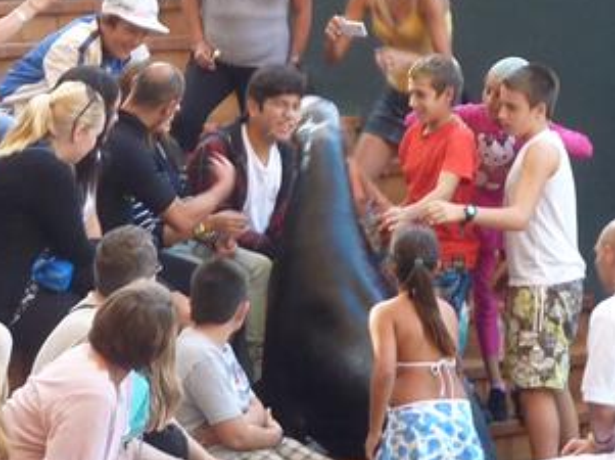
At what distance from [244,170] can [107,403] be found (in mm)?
3945

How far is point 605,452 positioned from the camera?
18.4 metres

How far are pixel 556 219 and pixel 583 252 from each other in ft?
11.1

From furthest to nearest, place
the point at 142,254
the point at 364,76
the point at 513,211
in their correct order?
the point at 364,76, the point at 513,211, the point at 142,254

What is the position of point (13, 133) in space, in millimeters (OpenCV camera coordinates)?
(-871, -284, 17424)

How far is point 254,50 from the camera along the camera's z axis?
70.6 ft

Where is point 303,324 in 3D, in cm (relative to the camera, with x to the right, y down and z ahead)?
(-1, 30, 1872)

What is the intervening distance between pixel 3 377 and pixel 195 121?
6498 mm

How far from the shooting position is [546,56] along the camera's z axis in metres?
23.3

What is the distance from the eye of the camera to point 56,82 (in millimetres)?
19033

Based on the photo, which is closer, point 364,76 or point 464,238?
point 464,238

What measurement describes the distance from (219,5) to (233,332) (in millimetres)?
4200

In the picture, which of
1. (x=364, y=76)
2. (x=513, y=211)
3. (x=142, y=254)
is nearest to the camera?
(x=142, y=254)

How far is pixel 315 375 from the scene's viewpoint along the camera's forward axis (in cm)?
1864

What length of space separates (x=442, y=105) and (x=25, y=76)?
4.66 feet

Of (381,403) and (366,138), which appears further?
(366,138)

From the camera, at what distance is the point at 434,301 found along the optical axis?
17703 mm

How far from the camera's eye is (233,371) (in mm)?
17408

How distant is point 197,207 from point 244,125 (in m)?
0.74

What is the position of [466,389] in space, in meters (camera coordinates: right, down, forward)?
(0.49, 0.49, 18.23)

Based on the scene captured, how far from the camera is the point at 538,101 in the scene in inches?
772

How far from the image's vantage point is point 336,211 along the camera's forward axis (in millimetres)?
19015

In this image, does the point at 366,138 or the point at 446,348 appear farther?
the point at 366,138
